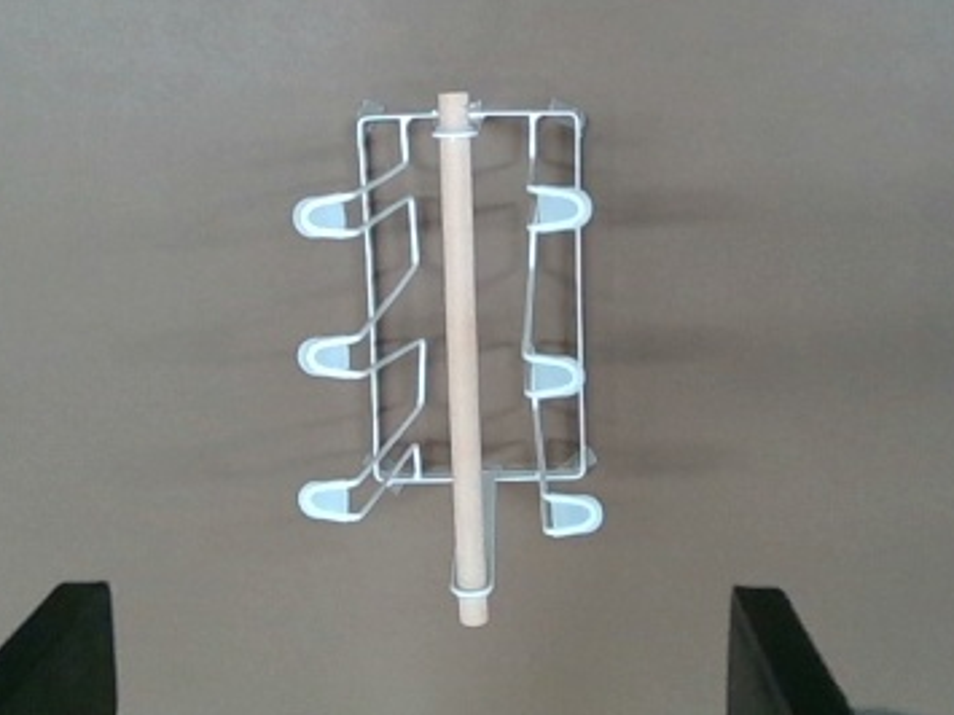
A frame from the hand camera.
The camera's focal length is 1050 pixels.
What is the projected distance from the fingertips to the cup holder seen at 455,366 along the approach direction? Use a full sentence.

The axial distance from the jaws to the cup holder seen at 455,366 is 31.0cm.

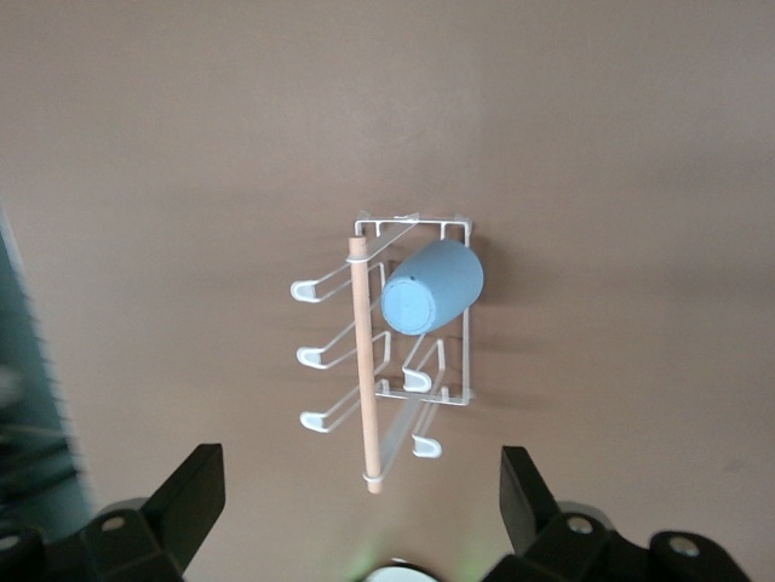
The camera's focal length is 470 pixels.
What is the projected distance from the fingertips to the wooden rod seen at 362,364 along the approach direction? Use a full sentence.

The axial distance from the jaws to the wooden rod seen at 362,364 is 24.9cm.

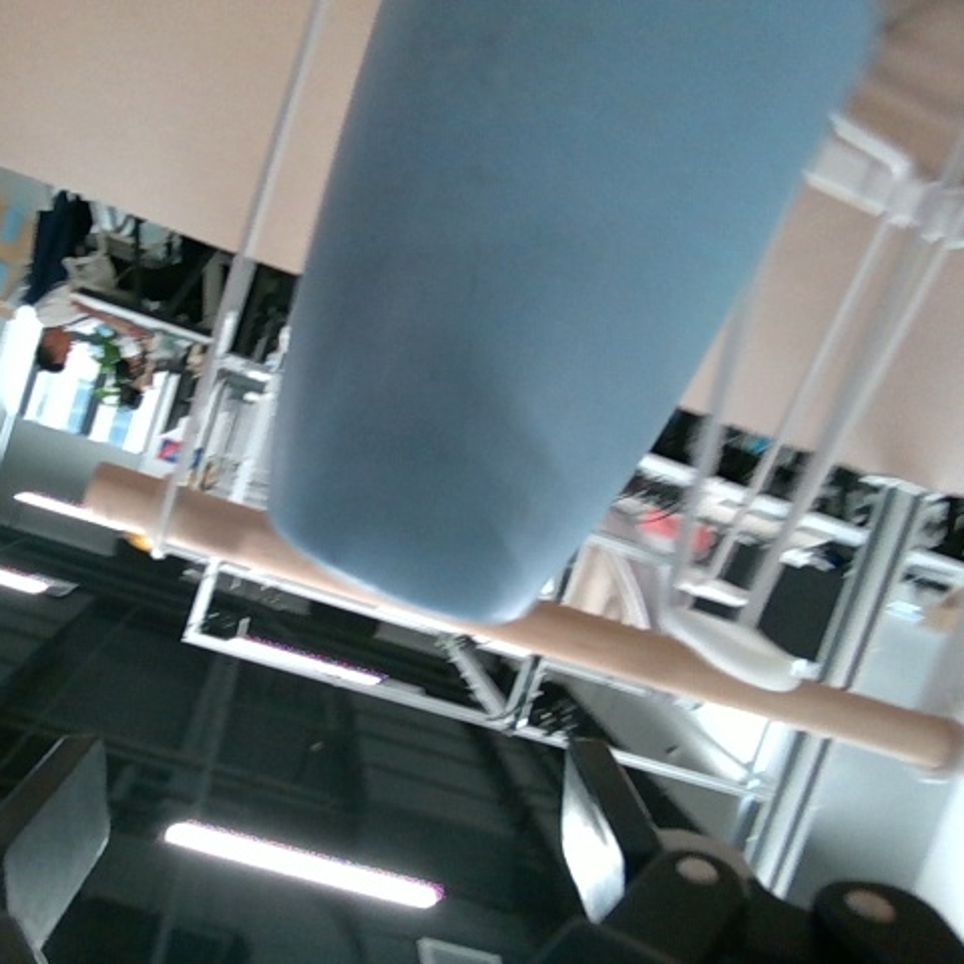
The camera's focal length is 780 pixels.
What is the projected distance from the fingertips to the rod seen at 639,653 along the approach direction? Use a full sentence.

The axial distance from the jaws to the rod seen at 639,653 is 2.9cm.

